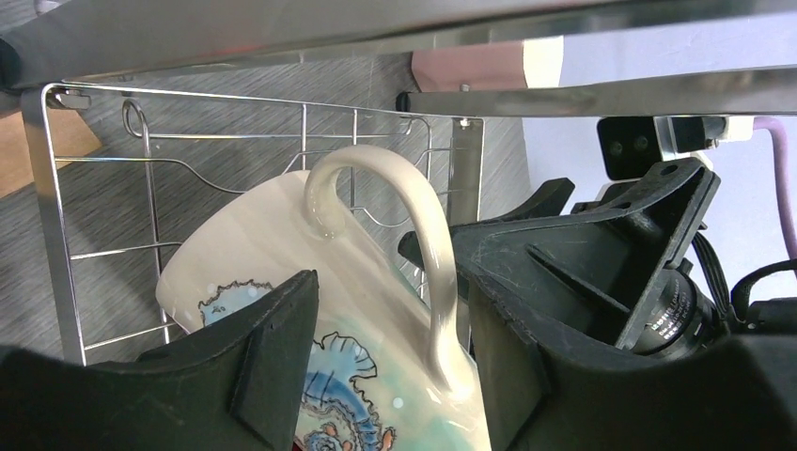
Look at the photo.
Would moving the gripper rightward in the image take it from the wooden block near [75, 141] toward the handle near [449, 368]? -> yes
Suppose the picture is mirrored top-to-bottom. Is the wooden block near [75, 141] then to the left or right of the cream mug near [391, 396]? -> left
To drag a selection box from the center of the wooden block near [75, 141] to the center of the handle near [449, 368] in top-origin pixel coordinates, would the y displacement be positive or negative? -> positive
With y pointing up, when moving the mouse from the handle near [449, 368] to the wooden block near [75, 141], is the vertical offset positive or negative? -> positive
